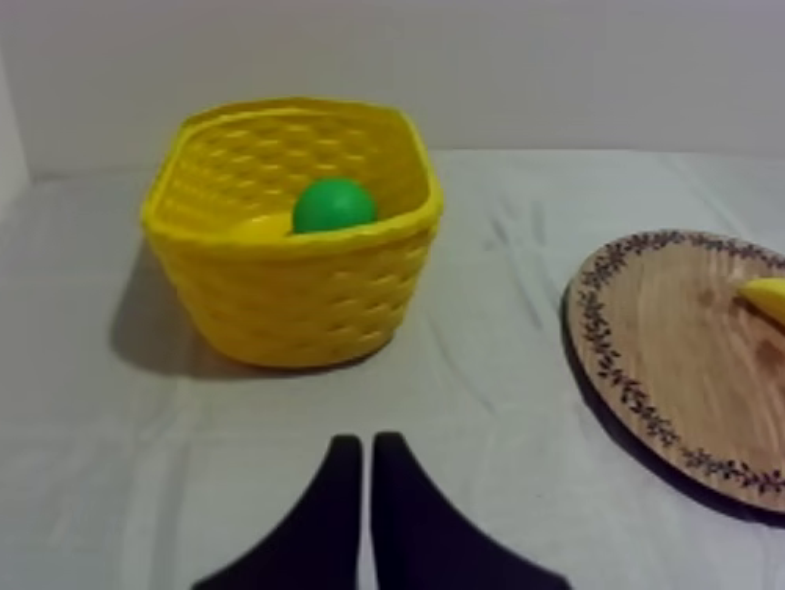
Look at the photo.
Is the breadth of the basket smaller than 30 cm?
=> Yes.
The green fruit at (336, 206) to the board at (680, 353), how far? I need it in centimetres.
=> 29.0
